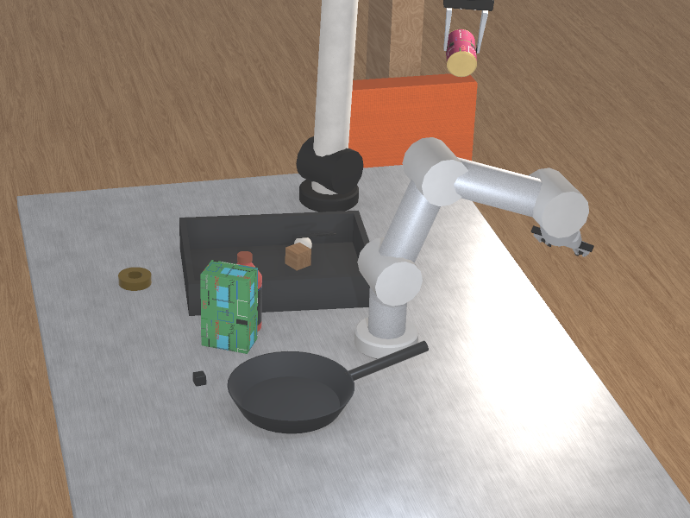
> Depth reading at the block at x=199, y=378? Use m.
About 3.1 m from the camera.
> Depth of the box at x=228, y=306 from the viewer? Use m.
I'd estimate 3.2 m.
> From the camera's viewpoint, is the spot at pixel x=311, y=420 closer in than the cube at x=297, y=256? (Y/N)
Y.
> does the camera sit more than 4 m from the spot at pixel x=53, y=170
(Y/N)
Y.
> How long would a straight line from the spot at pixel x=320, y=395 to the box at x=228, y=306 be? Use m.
About 0.3 m apart.
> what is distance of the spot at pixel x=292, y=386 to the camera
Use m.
3.1 m from the camera.
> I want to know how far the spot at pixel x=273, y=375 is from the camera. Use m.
Roughly 3.2 m from the viewpoint.
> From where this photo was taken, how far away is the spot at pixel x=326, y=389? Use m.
It's 3.1 m away.
